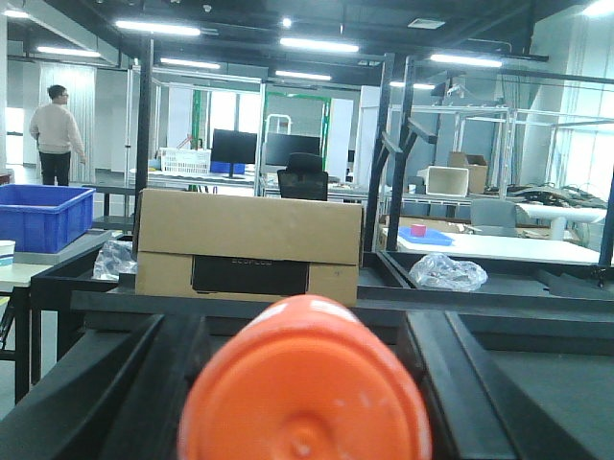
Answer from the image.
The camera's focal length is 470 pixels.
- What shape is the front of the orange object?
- Its front looks round.
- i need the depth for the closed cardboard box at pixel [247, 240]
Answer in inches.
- 38.2 inches.
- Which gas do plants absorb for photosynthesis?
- Carbon dioxide
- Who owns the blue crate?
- Can't tell from the photo.
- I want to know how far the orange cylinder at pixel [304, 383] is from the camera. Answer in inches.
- 3.2 inches.
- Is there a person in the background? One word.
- Yes
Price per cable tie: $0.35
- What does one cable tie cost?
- $0.35
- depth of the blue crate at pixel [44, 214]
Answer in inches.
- 57.7 inches.
